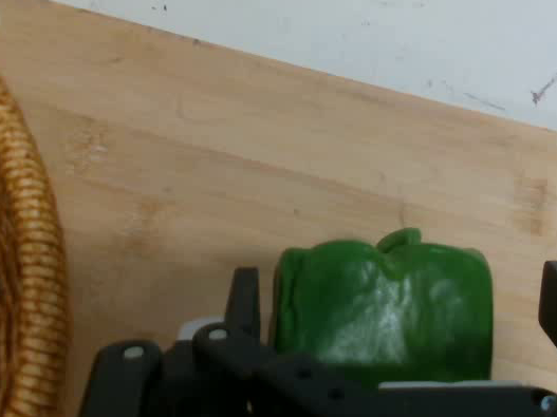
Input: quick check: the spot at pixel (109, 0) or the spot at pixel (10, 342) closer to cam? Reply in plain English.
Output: Closer: the spot at pixel (10, 342)
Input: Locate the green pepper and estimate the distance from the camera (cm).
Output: (385, 298), 17 cm
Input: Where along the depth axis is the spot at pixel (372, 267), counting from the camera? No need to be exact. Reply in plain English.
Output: Somewhere near 17 cm.
